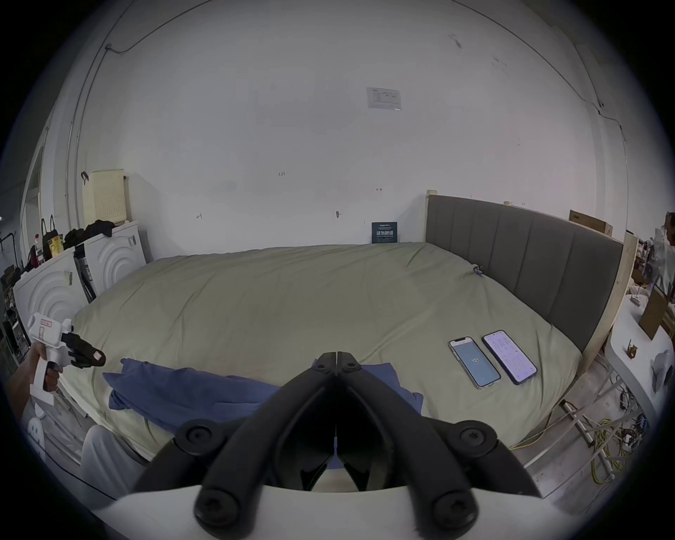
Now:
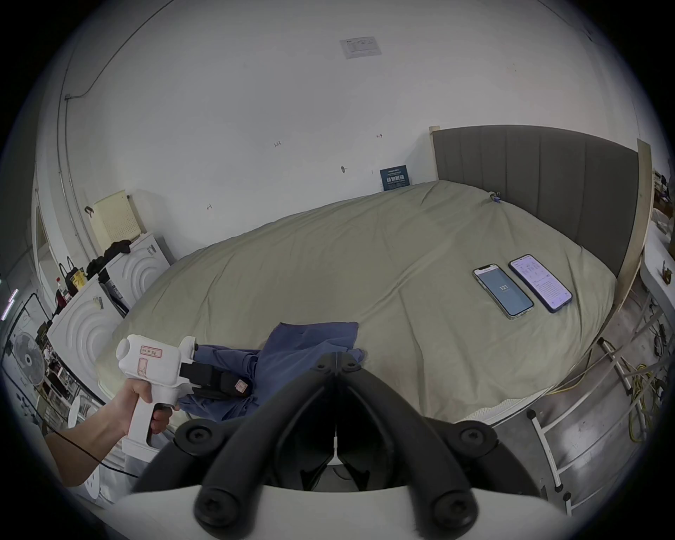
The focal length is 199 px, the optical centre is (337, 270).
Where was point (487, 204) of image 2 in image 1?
[469, 277]
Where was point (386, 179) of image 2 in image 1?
[376, 232]
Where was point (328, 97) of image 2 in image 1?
[342, 141]
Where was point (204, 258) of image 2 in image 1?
[182, 268]
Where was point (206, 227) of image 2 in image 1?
[191, 235]
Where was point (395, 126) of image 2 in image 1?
[396, 183]
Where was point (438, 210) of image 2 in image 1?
[423, 276]
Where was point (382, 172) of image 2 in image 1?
[373, 225]
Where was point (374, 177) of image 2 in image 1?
[365, 228]
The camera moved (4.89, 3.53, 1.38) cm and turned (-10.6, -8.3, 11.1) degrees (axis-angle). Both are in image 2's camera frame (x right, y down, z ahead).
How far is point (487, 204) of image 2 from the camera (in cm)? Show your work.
Match in image 1: (469, 277)
Lens distortion: too large to triangulate
Estimated depth ≈ 53.8 cm
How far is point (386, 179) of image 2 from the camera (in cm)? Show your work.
Match in image 1: (376, 232)
Lens distortion: too large to triangulate
Estimated depth ≈ 116.4 cm
